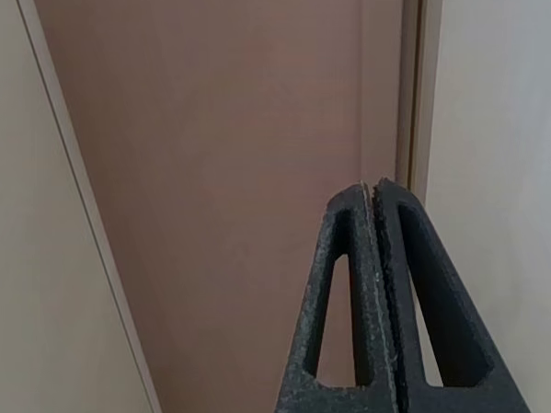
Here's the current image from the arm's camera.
I'd like the distance from the camera to the point at (34,215).
Answer:
17.0 inches
Given the point at (71,364) and the point at (233,350), return the one farther from the camera.
Answer:
the point at (233,350)
Depth of the point at (445,195) from the viewer?
Answer:
21.8 inches
What's the range from the camera to the point at (477,82)?
Answer:
19.5 inches
